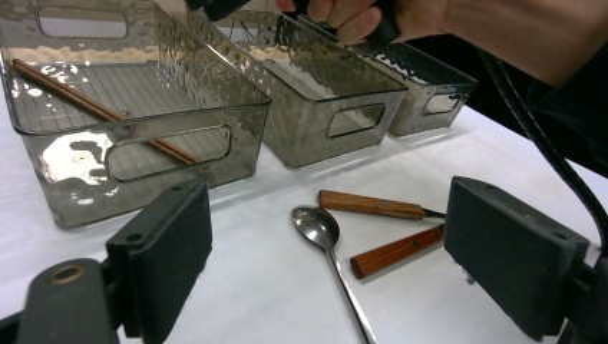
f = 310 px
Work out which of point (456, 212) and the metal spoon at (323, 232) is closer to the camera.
Point (456, 212)
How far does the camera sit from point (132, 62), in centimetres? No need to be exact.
40 centimetres
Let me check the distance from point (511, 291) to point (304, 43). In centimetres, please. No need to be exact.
46 centimetres
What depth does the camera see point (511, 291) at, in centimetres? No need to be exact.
7 centimetres
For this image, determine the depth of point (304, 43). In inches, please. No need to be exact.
19 inches
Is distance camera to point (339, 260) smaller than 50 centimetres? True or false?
True
